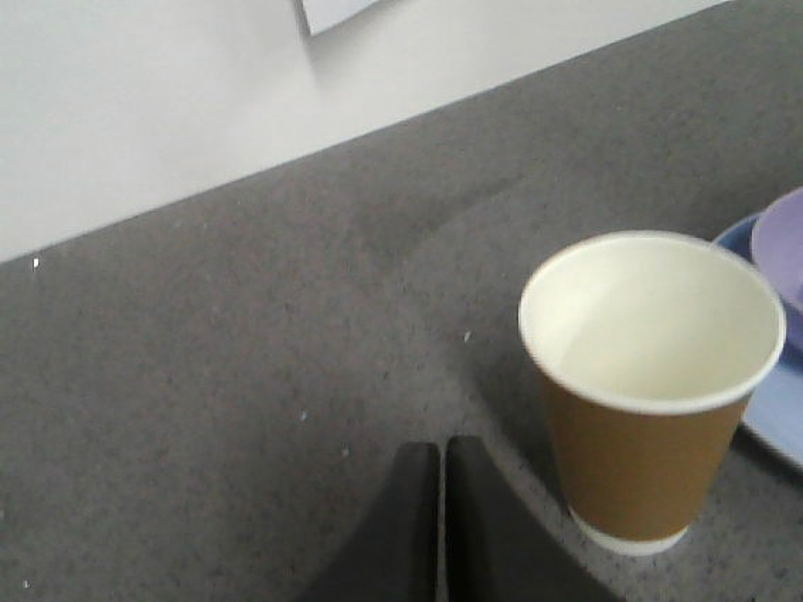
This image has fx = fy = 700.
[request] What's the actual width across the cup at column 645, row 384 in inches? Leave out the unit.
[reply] 3.2
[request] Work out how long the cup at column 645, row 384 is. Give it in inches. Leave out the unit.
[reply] 4.6
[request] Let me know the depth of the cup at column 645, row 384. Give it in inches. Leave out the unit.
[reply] 11.6
